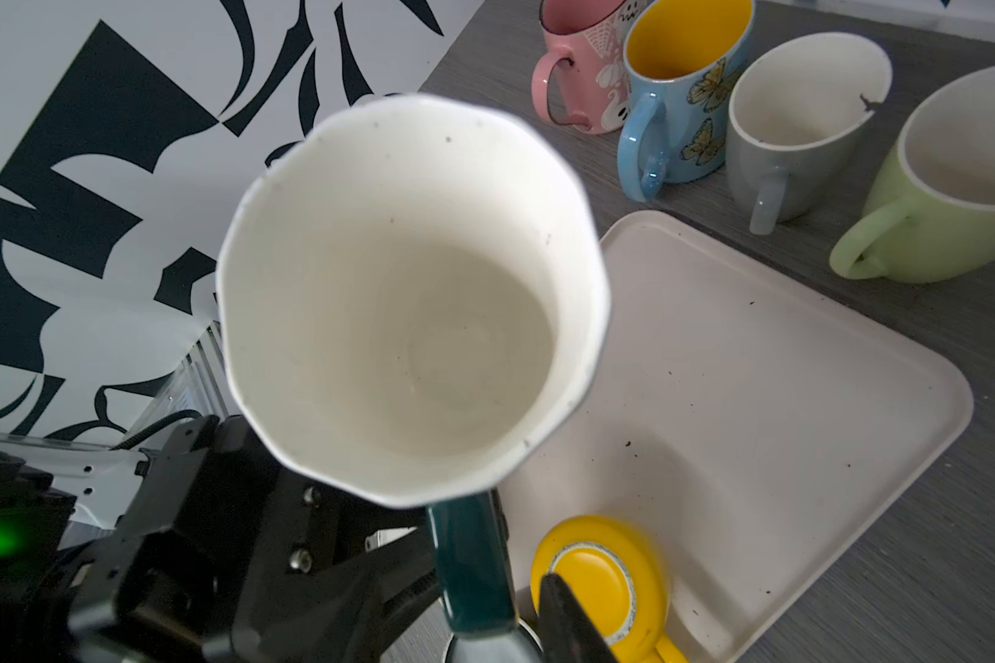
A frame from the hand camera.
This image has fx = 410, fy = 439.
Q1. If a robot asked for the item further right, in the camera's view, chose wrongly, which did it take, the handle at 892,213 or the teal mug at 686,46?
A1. the teal mug

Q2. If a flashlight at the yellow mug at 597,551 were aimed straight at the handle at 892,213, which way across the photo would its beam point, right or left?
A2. right

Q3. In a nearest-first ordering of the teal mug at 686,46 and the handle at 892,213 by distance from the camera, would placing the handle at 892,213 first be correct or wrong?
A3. correct

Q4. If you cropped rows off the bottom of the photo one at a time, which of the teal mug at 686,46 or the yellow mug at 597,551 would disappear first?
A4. the yellow mug

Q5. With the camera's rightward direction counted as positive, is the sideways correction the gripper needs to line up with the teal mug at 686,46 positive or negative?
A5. positive

